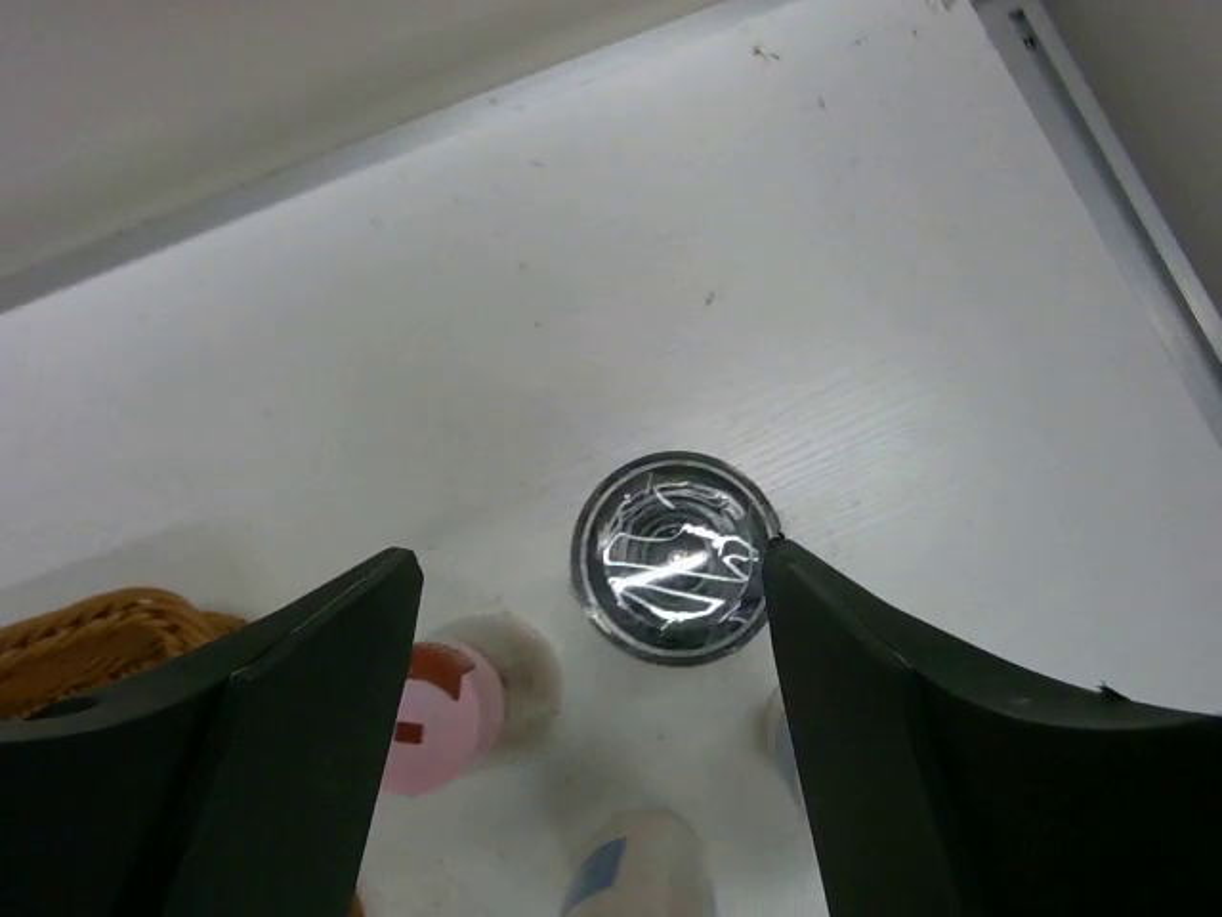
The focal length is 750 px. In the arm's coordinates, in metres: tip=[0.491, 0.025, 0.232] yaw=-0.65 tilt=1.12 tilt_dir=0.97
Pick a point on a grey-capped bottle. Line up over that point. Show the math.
Grey-capped bottle: pixel (671, 558)
Going straight down, the gripper lands at: (625, 591)
Offset right in the picture ≈ 0.013 m
Offset up in the picture ≈ 0.009 m
Picture right, in the arm's axes = (cos(yaw), sin(yaw)) = (cos(-0.65), sin(-0.65)) = (0.796, -0.605)
Picture up, in the arm's axes = (-sin(yaw), cos(yaw)) = (0.605, 0.796)
Move = offset right · picture right + offset up · picture up = 0.013 · (0.796, -0.605) + 0.009 · (0.605, 0.796) = (0.016, -0.001) m
Goal = tip + move = (0.491, 0.025) + (0.016, -0.001) = (0.507, 0.024) m
Length of the move = √(0.016² + (-0.001)²) = 0.016 m
Lined up already (within 0.02 m)? 0.016 < 0.02, so yes
